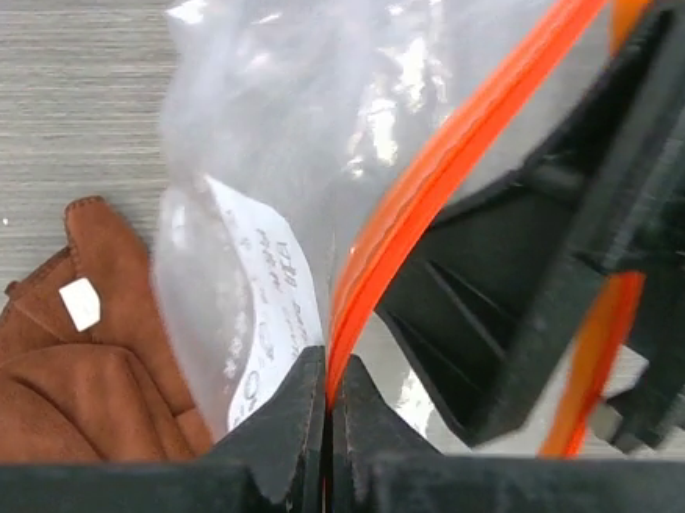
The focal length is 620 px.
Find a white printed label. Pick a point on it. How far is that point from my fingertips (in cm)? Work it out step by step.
Where the fingertips would meet: pixel (326, 363), depth ≈ 14.9 cm
White printed label: pixel (78, 294), depth ≈ 32.7 cm
Ahead = object depth − fingertip depth = 32.7 − 14.9 = 17.8 cm
Right of the fingertips ≈ -13.5 cm
Down from the fingertips ≈ -1.6 cm
Straight-line distance = √(ahead² + right² + down²) = √(17.8² + (-13.5)² + (-1.6)²) = 22.4 cm
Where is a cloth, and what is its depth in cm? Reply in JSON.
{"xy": [55, 393], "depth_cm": 31.4}
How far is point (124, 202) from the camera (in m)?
0.353
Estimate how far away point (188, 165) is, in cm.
35.2
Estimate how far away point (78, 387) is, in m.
0.314
